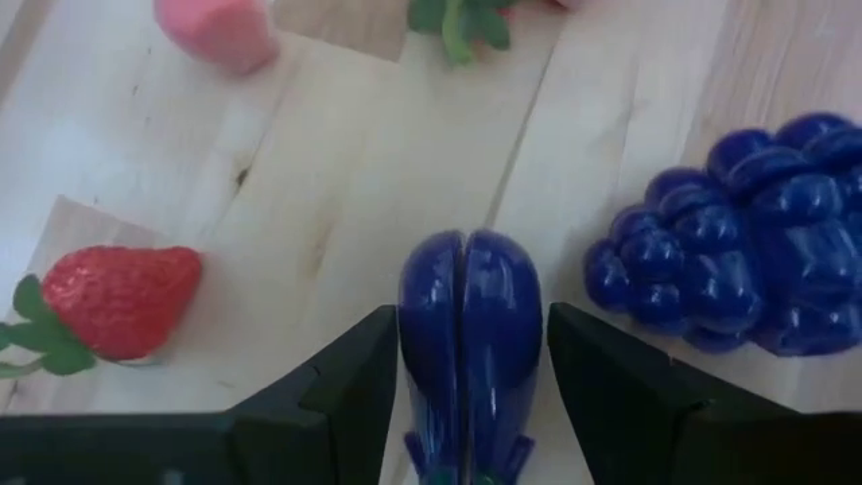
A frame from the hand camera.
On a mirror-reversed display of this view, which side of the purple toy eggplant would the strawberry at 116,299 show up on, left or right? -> right
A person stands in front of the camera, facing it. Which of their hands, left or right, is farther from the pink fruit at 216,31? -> left
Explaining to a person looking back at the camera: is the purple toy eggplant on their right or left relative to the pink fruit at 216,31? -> left
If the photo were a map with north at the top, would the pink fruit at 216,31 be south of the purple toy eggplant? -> no
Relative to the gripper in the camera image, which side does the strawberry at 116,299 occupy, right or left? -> left
